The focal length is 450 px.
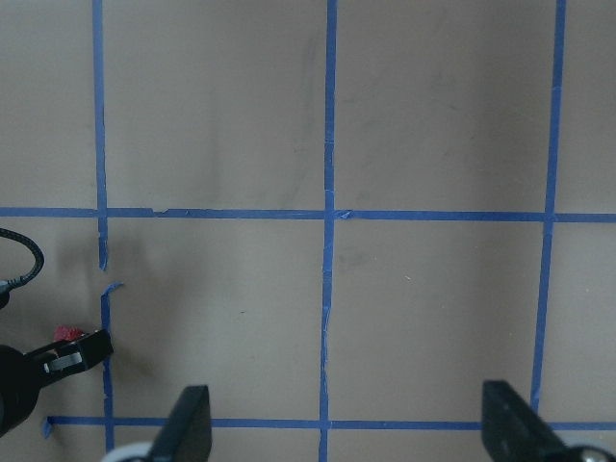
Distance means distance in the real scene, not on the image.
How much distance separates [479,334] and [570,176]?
196 mm

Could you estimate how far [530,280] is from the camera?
488 millimetres

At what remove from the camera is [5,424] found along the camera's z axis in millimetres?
346

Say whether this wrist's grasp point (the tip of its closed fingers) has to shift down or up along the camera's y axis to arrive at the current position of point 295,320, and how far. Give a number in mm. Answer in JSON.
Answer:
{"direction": "down", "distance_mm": 40}

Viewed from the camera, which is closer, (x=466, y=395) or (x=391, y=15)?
(x=391, y=15)

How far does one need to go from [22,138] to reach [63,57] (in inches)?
3.78

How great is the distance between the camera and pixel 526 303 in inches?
19.34

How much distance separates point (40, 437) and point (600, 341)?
0.64m

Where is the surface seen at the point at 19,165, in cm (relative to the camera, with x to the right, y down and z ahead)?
(-31.0, -7.2, 47.7)

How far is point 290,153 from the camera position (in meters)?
0.47

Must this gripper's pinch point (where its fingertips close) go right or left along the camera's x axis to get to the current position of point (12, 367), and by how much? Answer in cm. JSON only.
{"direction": "left", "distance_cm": 25.4}

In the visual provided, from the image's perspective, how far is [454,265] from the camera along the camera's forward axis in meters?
0.49

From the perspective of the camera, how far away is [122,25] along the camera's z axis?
46.1 cm

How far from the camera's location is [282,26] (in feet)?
1.51

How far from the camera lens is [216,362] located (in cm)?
49.9

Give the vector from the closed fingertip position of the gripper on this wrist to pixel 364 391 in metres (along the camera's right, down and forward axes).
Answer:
(0.050, 0.121, 0.342)

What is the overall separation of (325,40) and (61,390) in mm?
481

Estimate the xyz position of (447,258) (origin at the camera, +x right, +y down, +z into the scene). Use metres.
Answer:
(0.150, 0.028, 0.486)

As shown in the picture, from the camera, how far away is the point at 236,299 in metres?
0.49

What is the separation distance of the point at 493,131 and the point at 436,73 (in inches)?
3.36

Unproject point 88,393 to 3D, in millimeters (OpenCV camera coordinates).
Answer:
(-249, 181, 502)

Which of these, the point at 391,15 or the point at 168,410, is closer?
the point at 391,15

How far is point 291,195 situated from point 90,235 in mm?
221

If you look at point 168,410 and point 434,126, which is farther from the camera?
point 168,410

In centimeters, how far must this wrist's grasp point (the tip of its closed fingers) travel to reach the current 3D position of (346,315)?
33.6
